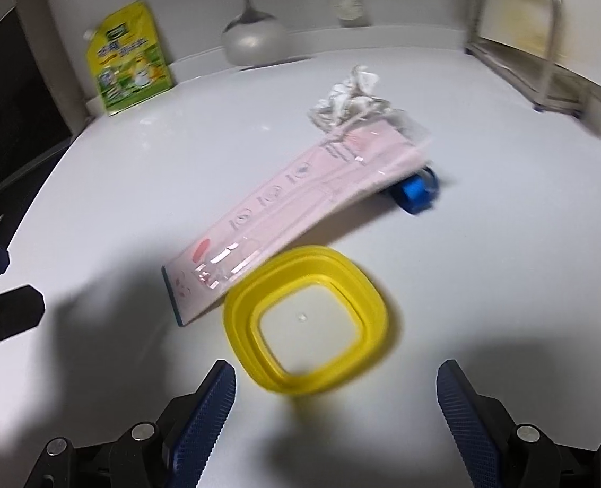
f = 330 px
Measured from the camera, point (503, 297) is 15 centimeters away.
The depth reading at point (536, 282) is 15 centimeters.
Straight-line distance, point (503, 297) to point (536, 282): 3 centimeters.
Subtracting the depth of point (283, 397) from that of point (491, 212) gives 5 centimeters.
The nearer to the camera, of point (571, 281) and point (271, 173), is point (571, 281).
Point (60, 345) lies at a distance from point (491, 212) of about 32 centimeters.
